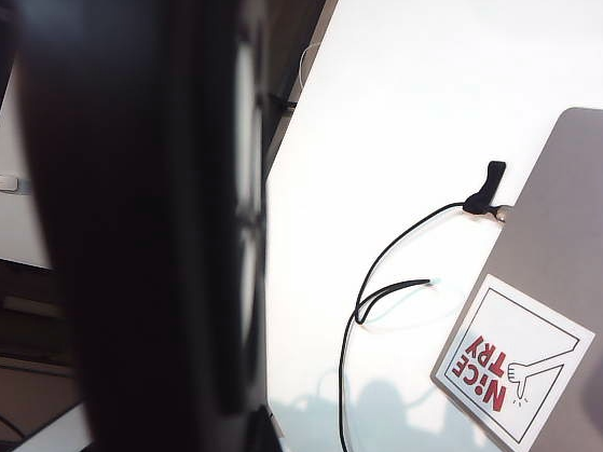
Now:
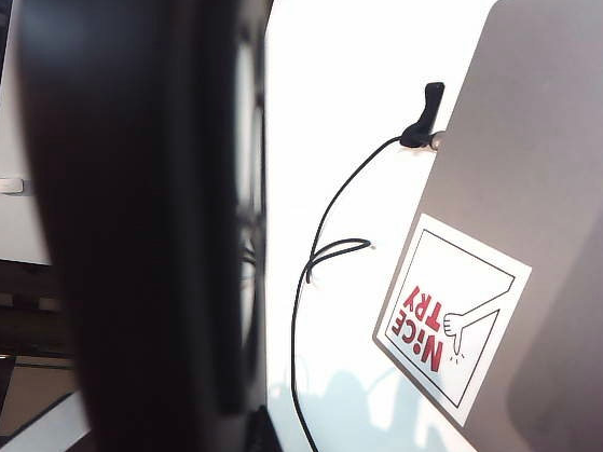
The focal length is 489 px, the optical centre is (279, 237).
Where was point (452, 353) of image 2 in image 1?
[515, 397]
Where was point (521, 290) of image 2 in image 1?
[584, 351]
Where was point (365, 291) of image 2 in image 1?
[416, 333]
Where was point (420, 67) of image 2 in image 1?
[480, 144]
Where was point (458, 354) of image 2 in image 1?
[522, 398]
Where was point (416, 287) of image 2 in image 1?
[480, 337]
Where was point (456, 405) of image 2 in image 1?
[518, 440]
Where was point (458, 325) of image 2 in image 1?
[523, 374]
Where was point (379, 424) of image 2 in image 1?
out of view
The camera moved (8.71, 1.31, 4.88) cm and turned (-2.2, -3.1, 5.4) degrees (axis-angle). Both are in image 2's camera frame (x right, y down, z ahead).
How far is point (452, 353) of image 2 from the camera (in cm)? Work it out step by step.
Match in image 1: (515, 397)
Lens distortion: small
Without the rotation = (515, 397) rotated by (2.2, 3.1, -5.4) degrees = (559, 356)
Parallax in x = 559 - 452 = 107 px
Pixels from centre = 559 - 279 = 280 px
Depth = (focal length × move right - pixels from centre × move ahead) / parallax = (489 × 8.71 - 280 × 4.88) / 107 = (4259.19 - 1366.4) / 107 = 2892.79 / 107 = 27.0 cm
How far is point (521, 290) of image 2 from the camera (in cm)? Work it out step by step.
Match in image 1: (584, 351)
Lens distortion: small
Without the rotation = (584, 351) rotated by (2.2, 3.1, -5.4) degrees = (629, 304)
Parallax in x = 629 - 521 = 108 px
Pixels from centre = 629 - 279 = 350 px
Depth = (focal length × move right - pixels from centre × move ahead) / parallax = (489 × 8.71 - 350 × 4.88) / 108 = (4259.19 - 1708) / 108 = 2551.19 / 108 = 23.6 cm
